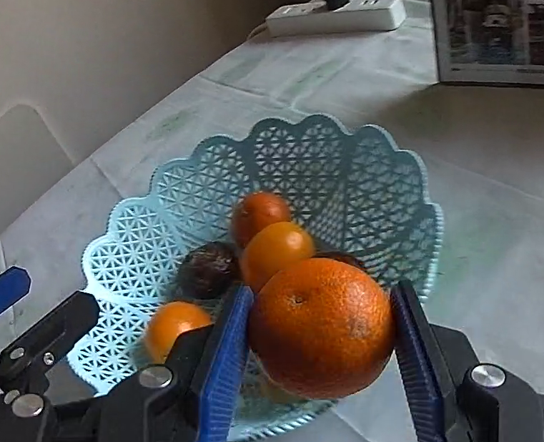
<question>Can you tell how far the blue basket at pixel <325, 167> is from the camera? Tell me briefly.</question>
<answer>Depth: 28.5 cm.</answer>
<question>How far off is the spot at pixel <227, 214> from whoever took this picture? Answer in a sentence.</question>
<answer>It's about 31.3 cm away.</answer>
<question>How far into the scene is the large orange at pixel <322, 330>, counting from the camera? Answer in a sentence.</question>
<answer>It's 10.3 cm away.</answer>
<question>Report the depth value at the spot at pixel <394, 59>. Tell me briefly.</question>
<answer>Approximately 41.2 cm.</answer>
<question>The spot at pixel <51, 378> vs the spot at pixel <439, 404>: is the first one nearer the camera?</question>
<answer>no</answer>
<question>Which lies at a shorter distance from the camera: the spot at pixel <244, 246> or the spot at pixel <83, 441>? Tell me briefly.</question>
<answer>The spot at pixel <83, 441>, by the look of it.</answer>
